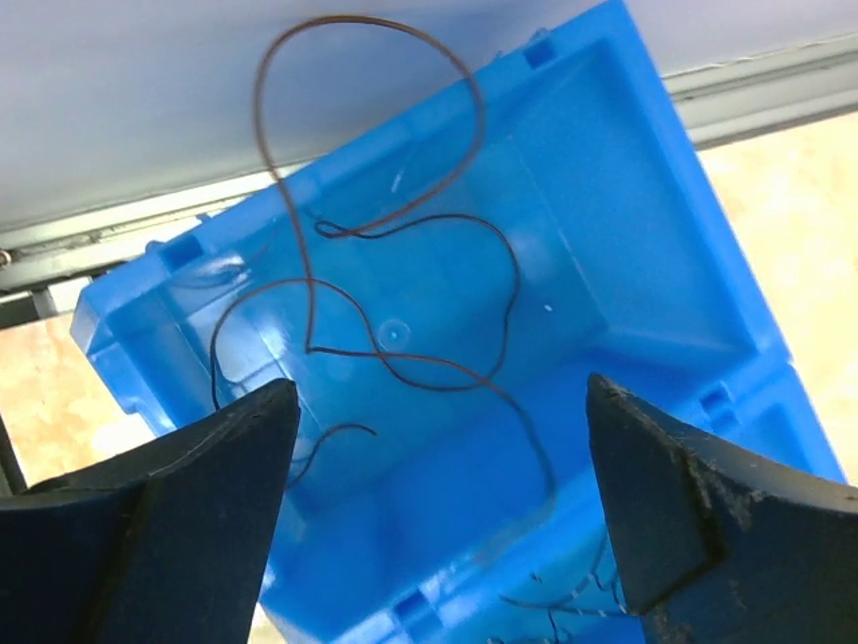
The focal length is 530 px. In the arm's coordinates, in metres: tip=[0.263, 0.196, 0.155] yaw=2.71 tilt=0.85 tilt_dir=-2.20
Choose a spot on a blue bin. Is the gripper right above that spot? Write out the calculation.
Blue bin: pixel (397, 549)
Going straight down, the gripper lands at: (385, 348)
Gap right in the image ≈ -0.004 m
Gap up in the image ≈ -0.073 m
Image right, in the arm's axes = (cos(yaw), sin(yaw)) = (cos(2.71), sin(2.71)) = (-0.908, 0.418)
Image up, in the arm's axes = (-sin(yaw), cos(yaw)) = (-0.418, -0.908)
Move = gap right × image right + gap up × image up = -0.004 × (-0.908, 0.418) + (-0.073) × (-0.418, -0.908) = (0.034, 0.065) m
Target = tip + move = (0.263, 0.196) + (0.034, 0.065) = (0.297, 0.261) m
Distance to move = √(0.034² + 0.065²) = 0.073 m
Lined up (within 0.02 m)? 0.073 ≥ 0.02, so no
